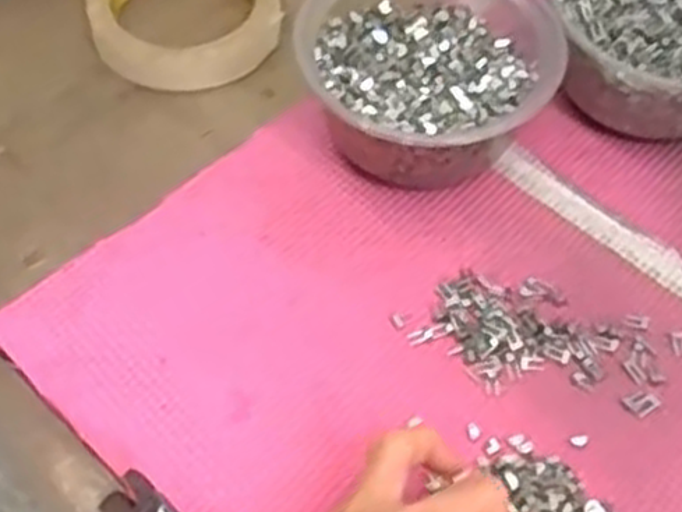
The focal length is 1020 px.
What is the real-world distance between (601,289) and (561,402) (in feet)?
0.193

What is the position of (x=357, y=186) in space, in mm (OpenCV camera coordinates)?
(8, -32, 471)

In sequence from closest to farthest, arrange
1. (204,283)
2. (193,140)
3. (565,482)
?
(565,482)
(204,283)
(193,140)

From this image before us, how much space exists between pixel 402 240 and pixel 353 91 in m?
0.070

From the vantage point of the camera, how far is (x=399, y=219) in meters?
0.460

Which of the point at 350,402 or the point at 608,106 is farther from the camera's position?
the point at 608,106

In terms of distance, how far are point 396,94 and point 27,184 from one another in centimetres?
18.1

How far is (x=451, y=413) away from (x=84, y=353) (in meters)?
0.151

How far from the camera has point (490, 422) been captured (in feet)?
1.323

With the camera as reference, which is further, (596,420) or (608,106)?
(608,106)

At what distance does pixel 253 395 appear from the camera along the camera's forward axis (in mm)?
410

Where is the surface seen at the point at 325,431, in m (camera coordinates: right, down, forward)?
(-0.006, 0.069, 0.402)

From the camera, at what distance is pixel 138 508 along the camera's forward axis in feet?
1.242

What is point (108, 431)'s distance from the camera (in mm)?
399

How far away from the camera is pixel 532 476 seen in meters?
0.388

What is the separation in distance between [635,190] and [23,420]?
0.954 feet

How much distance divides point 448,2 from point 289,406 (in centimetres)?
21.0

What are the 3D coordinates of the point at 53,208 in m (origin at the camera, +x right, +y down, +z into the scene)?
(-0.135, -0.022, 0.474)

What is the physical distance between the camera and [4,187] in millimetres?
480

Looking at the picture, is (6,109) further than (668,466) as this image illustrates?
Yes

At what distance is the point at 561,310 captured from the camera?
0.433 metres

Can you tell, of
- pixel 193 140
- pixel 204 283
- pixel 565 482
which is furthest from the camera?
pixel 193 140

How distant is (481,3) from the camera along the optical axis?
1.589 feet
